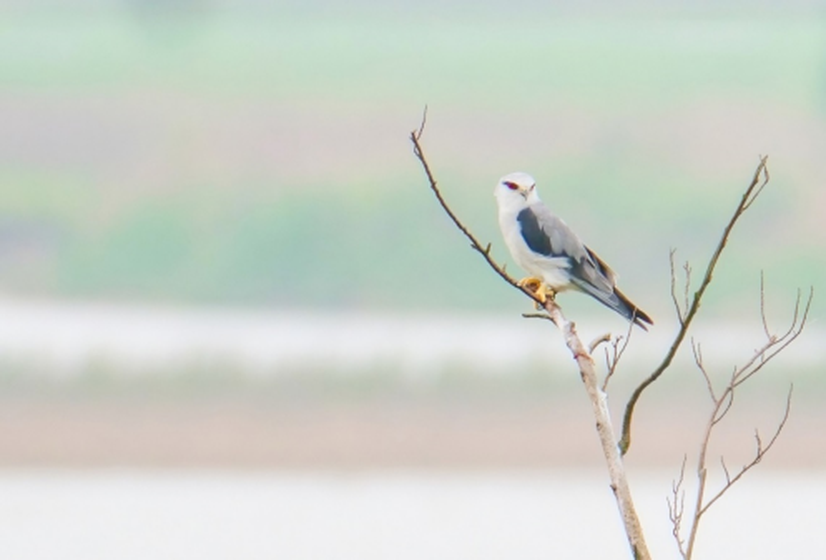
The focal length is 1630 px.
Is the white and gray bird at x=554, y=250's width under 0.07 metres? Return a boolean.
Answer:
false
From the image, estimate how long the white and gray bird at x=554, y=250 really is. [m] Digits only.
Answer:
0.33
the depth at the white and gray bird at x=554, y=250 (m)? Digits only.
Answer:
2.57
